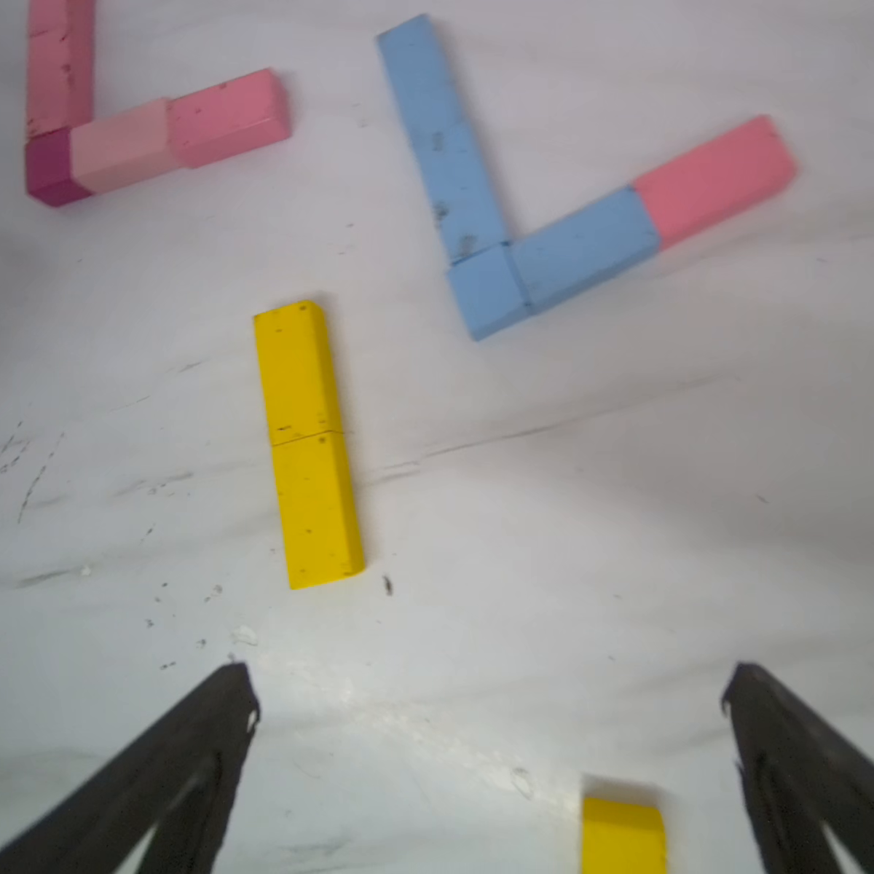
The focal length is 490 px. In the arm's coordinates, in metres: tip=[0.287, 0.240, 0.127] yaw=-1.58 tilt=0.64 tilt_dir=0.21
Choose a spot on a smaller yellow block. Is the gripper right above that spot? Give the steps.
Smaller yellow block: at (324, 556)
Spot straight below the gripper: (531, 592)
Error right in the image ~ -0.087 m
Error up in the image ~ 0.013 m
Image right, in the arm's axes = (cos(yaw), sin(yaw)) = (cos(-1.58), sin(-1.58)) = (-0.009, -1.000)
Image up, in the arm's axes = (-sin(yaw), cos(yaw)) = (1.000, -0.009)
Move = error right * image right + error up * image up = -0.087 * (-0.009, -1.000) + 0.013 * (1.000, -0.009) = (0.014, 0.087) m
Target = tip + move = (0.287, 0.240) + (0.014, 0.087) = (0.301, 0.327) m
Length of the move = sqrt(0.014**2 + 0.087**2) = 0.088 m
Lined up (within 0.02 m)? 0.088 >= 0.02, so no
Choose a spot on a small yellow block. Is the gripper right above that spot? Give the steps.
Small yellow block: at (290, 329)
Spot straight below the gripper: (531, 592)
Error right in the image ~ -0.110 m
Error up in the image ~ 0.109 m
Image right, in the arm's axes = (cos(yaw), sin(yaw)) = (cos(-1.58), sin(-1.58)) = (-0.009, -1.000)
Image up, in the arm's axes = (-sin(yaw), cos(yaw)) = (1.000, -0.009)
Move = error right * image right + error up * image up = -0.110 * (-0.009, -1.000) + 0.109 * (1.000, -0.009) = (0.110, 0.109) m
Target = tip + move = (0.287, 0.240) + (0.110, 0.109) = (0.397, 0.349) m
Length of the move = sqrt(0.110**2 + 0.109**2) = 0.155 m
Lined up (within 0.02 m)? 0.155 >= 0.02, so no
